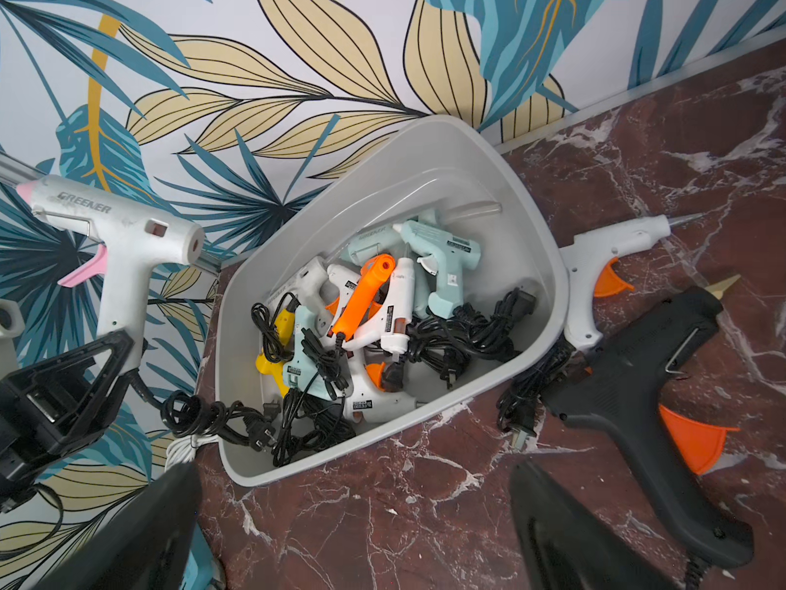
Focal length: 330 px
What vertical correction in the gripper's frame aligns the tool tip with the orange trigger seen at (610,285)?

4.9 cm down

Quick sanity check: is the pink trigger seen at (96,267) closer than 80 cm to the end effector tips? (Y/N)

Y

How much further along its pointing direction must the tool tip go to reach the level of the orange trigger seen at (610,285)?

22.4 cm

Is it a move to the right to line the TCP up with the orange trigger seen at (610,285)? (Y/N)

Y

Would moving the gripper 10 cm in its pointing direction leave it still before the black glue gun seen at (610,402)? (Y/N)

Y

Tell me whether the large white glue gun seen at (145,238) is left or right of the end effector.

Left

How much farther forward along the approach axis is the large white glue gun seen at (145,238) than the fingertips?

22.2 cm

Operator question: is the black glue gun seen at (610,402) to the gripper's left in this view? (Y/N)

N

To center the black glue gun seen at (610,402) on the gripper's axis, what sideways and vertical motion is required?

21.0 cm right, then 10.9 cm down

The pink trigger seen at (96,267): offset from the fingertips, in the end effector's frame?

24.7 cm left, then 3.5 cm down, then 22.8 cm forward

